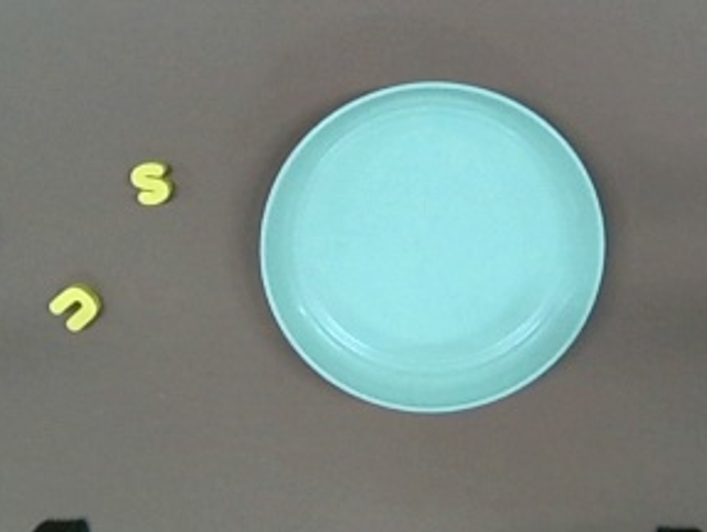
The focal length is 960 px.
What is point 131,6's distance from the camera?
1.766 feet

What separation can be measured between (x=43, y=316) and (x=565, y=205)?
322 millimetres

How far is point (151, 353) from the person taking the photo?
60.4 centimetres

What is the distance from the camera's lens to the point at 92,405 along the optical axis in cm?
61.7

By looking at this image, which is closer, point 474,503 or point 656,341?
point 656,341

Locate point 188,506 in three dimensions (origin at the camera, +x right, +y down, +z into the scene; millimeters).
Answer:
(-104, 153, 636)

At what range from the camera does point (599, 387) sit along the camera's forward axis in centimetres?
59.7

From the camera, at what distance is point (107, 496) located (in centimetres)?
63.7

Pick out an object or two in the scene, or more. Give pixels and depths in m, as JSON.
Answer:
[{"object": "green plate", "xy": [432, 247], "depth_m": 0.571}]

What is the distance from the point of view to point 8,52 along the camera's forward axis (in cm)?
55.0

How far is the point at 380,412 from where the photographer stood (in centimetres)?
60.9

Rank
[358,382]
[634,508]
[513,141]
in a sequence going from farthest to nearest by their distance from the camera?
[634,508] > [358,382] > [513,141]

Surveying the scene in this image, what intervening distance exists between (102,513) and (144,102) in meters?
0.27

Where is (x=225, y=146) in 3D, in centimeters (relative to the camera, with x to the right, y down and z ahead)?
(-7.3, -7.0, 56.1)

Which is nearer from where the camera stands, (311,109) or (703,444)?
(311,109)

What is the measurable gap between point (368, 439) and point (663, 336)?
0.20 m

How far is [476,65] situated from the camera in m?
0.54

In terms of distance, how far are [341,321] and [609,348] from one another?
0.17m
